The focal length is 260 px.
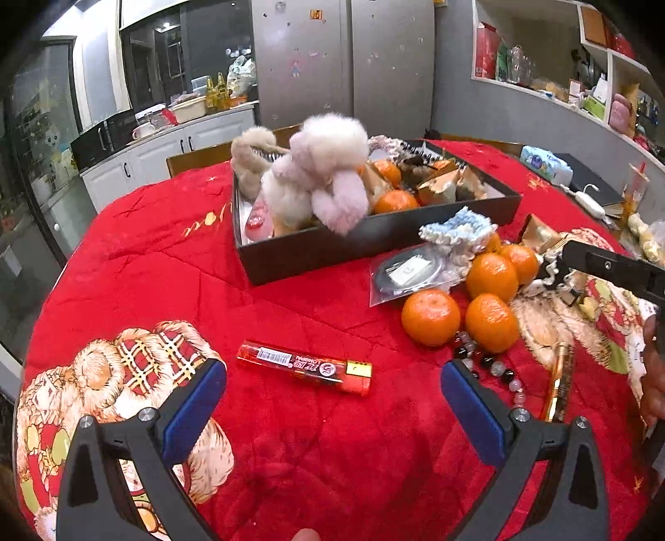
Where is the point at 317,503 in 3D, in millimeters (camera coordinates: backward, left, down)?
(-90, 8, 107)

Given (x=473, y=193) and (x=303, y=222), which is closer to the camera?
(x=303, y=222)

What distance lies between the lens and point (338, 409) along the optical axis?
0.127 metres

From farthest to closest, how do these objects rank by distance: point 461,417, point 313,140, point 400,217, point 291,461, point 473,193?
point 473,193 → point 400,217 → point 313,140 → point 291,461 → point 461,417

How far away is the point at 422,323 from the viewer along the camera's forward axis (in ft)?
0.466

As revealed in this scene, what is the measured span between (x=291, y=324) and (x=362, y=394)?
6.8cm

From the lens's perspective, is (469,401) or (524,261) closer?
(469,401)

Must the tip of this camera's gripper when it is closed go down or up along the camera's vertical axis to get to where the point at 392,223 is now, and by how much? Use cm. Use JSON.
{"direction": "up", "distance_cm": 8.3}

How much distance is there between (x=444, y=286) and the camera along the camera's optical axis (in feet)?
0.563

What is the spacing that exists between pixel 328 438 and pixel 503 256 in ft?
0.585

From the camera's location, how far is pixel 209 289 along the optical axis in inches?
7.49

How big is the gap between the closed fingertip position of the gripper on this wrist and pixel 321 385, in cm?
2.4

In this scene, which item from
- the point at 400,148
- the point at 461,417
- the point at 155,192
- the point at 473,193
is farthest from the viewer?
the point at 155,192

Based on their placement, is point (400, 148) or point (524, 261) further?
point (400, 148)

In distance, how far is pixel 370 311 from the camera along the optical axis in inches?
6.84

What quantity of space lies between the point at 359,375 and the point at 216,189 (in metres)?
0.327

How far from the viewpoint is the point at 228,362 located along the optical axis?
0.146m

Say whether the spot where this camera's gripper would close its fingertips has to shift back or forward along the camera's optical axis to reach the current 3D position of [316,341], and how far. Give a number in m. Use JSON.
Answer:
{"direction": "forward", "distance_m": 0.028}

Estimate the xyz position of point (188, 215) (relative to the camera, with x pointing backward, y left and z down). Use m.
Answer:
(-0.277, 0.183, -0.088)

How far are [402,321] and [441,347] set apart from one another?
3.2cm

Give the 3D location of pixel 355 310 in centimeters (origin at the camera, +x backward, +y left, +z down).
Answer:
(-17.5, -1.5, 1.7)

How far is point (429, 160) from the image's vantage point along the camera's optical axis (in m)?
0.301

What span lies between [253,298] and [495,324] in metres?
0.167

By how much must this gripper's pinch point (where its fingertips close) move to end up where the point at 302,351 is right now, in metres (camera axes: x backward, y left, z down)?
(-0.023, 0.019, 0.006)

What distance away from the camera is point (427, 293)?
0.152 metres

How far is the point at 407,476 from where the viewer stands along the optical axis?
98 mm

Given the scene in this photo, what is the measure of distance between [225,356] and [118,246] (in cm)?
25.5
